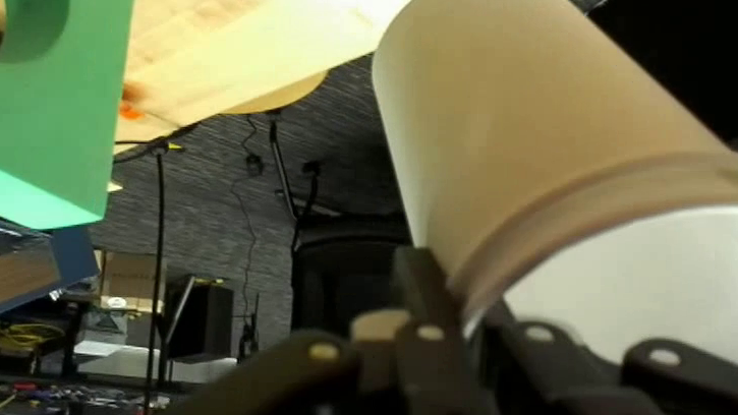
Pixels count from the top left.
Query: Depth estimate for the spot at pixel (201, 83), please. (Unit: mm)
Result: 489 millimeters
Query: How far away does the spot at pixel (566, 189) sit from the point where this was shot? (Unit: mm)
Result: 135 millimeters
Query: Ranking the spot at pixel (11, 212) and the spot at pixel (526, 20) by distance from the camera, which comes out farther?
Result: the spot at pixel (11, 212)
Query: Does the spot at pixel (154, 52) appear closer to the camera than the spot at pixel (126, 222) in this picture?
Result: yes
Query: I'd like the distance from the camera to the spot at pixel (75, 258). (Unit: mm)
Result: 806 millimeters
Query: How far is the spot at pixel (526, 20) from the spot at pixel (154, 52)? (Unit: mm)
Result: 324 millimeters
